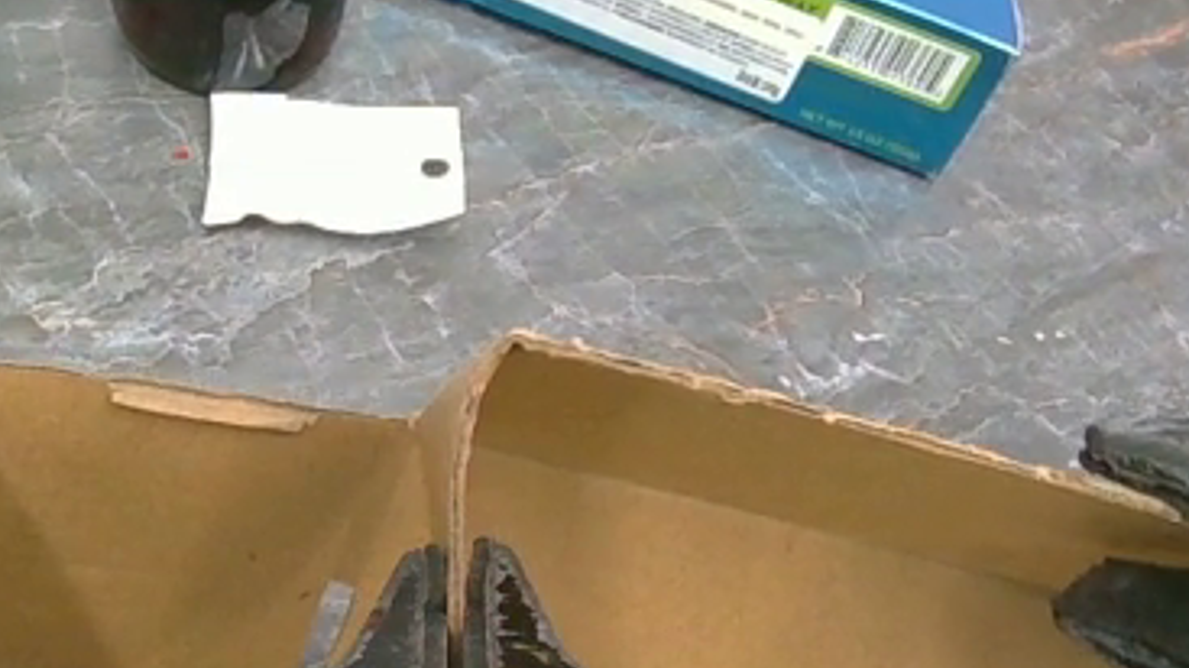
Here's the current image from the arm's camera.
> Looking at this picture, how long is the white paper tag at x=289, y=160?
66 millimetres
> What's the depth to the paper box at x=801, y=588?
188 millimetres
